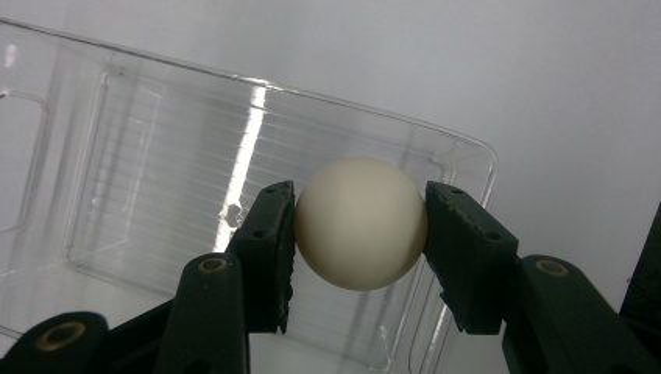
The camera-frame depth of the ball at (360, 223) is 8.8 centimeters.
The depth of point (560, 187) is 21.8 centimeters.
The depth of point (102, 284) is 25.9 centimeters.
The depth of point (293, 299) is 24.2 centimeters.
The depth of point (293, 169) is 23.4 centimeters.
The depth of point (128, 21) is 24.2 centimeters.
